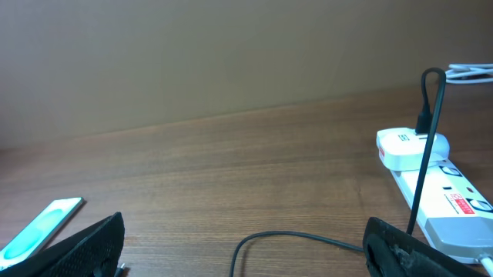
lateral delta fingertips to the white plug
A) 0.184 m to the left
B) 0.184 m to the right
B

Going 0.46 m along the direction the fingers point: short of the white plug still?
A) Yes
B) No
B

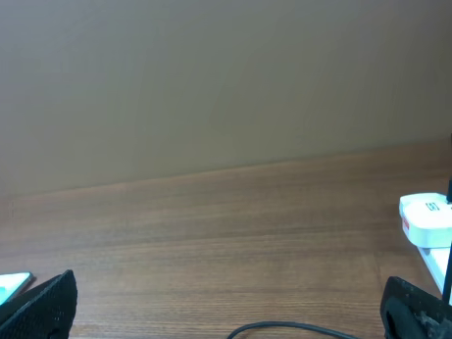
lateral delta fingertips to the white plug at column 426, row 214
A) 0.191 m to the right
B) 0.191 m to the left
A

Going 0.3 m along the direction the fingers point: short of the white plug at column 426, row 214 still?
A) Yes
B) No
B

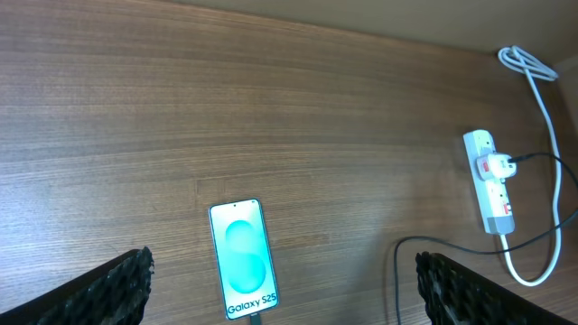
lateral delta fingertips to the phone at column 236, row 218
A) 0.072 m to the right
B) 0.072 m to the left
B

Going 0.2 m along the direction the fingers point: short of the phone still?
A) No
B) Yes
B

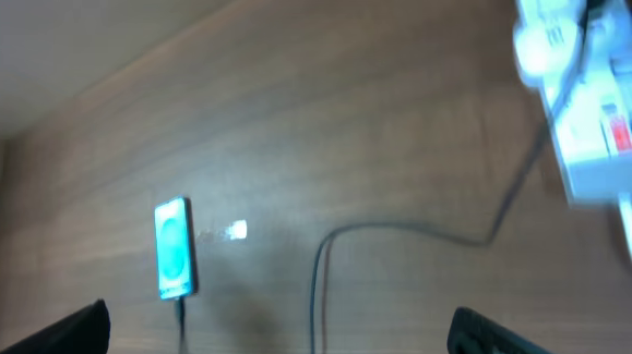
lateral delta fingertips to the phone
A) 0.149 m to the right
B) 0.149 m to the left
B

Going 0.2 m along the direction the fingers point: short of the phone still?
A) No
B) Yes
B

